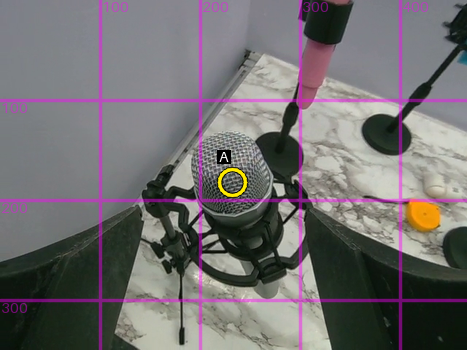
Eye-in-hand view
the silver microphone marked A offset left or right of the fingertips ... 0.5 centimetres right.
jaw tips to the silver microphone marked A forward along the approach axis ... 1.7 centimetres.
